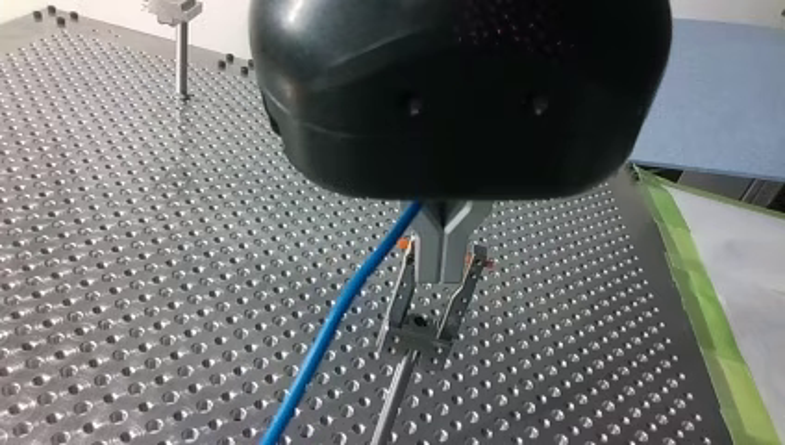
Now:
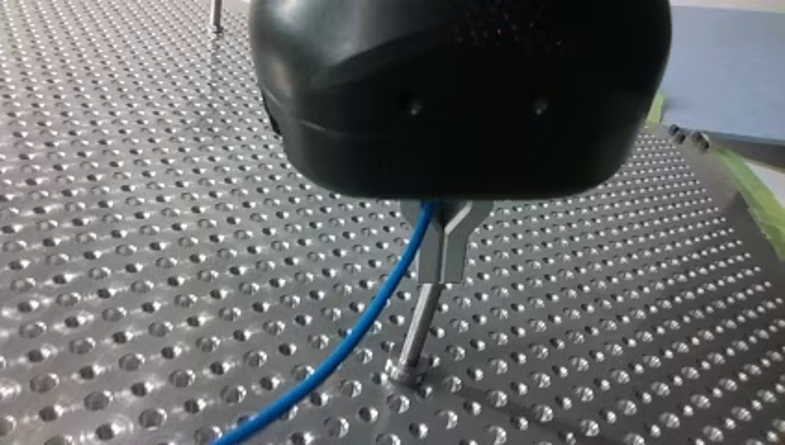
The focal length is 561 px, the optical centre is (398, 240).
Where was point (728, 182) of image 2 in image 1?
[650, 222]
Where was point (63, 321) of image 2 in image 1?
out of view
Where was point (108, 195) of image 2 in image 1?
[113, 329]
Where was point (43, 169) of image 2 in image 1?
[54, 307]
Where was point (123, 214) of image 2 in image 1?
[128, 348]
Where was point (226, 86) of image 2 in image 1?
[200, 174]
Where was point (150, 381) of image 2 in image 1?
out of view
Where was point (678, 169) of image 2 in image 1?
[606, 213]
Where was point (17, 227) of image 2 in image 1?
[45, 376]
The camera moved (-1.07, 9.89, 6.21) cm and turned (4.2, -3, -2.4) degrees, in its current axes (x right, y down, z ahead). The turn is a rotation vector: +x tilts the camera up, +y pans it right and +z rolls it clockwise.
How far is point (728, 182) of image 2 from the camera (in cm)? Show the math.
Same point in image 1: (650, 222)
Lens distortion: small
Corrected for the turn = (650, 222) rotated by (-4.2, 3, 2.4) degrees = (686, 275)
Disparity in y = 275 - 182 = 93 px
Pixels from centre = 275 - 240 = 35 px
Depth = (focal length * move down - pixels from centre * move ahead) / disparity = (561 * 9.89 - 35 * 6.21) / 93 = (5548.29 - 217.35) / 93 = 5330.94 / 93 = 57.3 cm
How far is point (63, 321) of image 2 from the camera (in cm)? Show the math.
Same point in image 1: out of view, so can't triangulate
Depth by eye: about 21.9 cm
